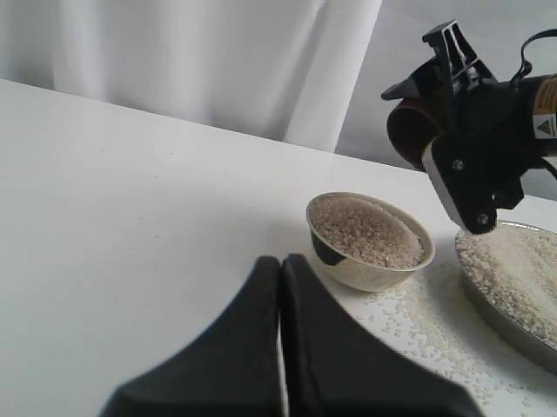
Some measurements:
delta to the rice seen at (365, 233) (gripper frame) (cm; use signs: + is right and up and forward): +9, -12, +29
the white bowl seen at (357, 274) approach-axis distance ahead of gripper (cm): 22
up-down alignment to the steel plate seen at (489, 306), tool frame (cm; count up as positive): -16
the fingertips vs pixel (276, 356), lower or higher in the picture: higher
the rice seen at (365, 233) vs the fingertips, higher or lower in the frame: higher
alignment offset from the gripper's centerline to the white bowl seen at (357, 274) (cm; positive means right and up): +7, -13
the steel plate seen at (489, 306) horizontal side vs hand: right
